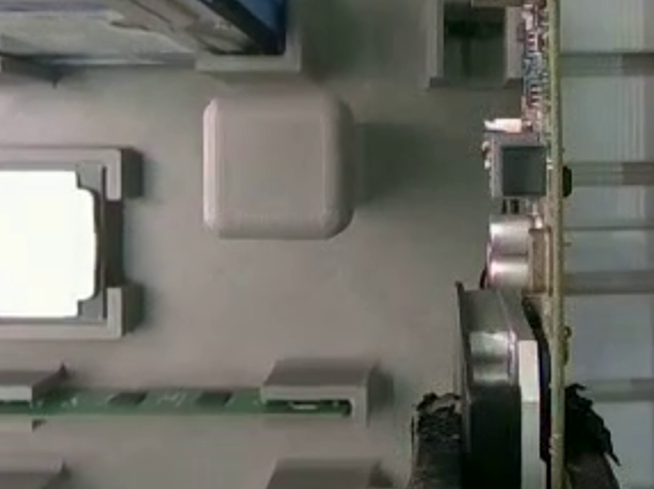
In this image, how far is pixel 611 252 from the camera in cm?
31.8

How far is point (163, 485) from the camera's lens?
0.339 meters

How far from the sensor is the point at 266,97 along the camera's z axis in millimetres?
185

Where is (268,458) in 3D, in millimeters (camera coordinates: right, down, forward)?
(-19, 75, 334)

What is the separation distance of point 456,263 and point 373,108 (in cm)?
6.3

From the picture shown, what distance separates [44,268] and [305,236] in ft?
0.538

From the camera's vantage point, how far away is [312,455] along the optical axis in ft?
1.090

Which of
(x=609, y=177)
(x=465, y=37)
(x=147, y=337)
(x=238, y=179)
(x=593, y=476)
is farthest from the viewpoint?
(x=147, y=337)

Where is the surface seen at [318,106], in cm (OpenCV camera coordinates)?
(-0.1, -2.8, 18.2)

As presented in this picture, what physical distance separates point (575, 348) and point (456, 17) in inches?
5.08

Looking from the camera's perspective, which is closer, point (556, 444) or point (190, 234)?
point (556, 444)

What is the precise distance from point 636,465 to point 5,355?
229mm

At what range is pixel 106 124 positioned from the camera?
0.330 m

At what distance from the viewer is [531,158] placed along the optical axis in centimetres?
14.2

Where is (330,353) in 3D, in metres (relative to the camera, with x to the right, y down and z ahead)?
(0.002, 0.038, 0.329)

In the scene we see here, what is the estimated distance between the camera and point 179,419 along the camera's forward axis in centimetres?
31.1

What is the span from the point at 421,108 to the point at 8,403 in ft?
0.560

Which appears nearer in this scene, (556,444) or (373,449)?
(556,444)

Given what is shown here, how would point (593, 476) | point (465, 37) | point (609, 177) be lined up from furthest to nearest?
1. point (609, 177)
2. point (465, 37)
3. point (593, 476)

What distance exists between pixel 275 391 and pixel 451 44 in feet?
0.420

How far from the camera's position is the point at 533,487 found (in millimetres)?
132

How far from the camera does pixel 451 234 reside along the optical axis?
320 millimetres

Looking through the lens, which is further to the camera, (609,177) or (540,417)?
(609,177)
